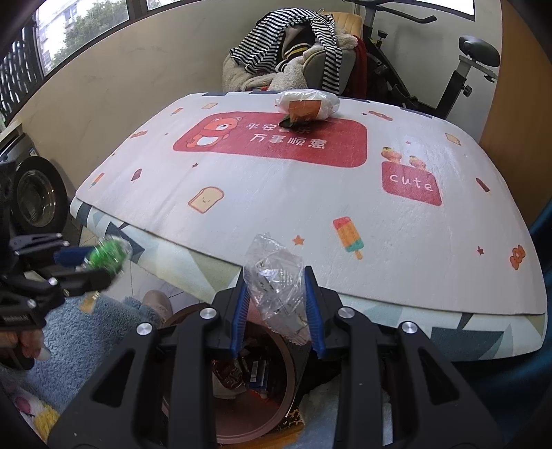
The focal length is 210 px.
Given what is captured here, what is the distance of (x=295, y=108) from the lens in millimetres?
311

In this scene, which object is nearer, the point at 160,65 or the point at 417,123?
the point at 417,123

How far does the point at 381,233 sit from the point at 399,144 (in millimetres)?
216

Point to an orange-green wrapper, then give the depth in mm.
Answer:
[306,105], 308 mm

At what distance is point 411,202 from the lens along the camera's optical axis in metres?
0.234

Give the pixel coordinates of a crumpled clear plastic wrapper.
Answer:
(276, 276)

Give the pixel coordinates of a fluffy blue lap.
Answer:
[86, 327]

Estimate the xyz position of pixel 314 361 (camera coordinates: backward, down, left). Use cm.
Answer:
(-48.2, 37.9, -10.3)

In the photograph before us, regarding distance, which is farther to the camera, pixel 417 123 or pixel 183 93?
pixel 183 93

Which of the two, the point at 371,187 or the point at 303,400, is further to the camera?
the point at 303,400

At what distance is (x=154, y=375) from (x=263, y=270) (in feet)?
0.248

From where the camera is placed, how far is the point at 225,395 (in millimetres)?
381

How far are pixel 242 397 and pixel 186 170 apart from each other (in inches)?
21.24

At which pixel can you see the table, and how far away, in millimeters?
(310,193), 260 millimeters

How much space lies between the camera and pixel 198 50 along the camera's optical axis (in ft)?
2.657

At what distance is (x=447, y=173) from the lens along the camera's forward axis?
0.870 feet

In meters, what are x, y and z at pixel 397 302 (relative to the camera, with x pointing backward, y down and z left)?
(-0.162, 0.075, -0.111)

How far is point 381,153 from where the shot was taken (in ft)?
1.004

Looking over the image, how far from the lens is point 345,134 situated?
35.0 cm

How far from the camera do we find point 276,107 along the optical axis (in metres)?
0.460

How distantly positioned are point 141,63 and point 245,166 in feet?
3.511

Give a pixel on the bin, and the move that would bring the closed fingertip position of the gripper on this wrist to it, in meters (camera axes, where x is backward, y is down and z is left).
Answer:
[241,397], offset (-0.268, 0.408, 0.090)

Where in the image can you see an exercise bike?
[465,69]
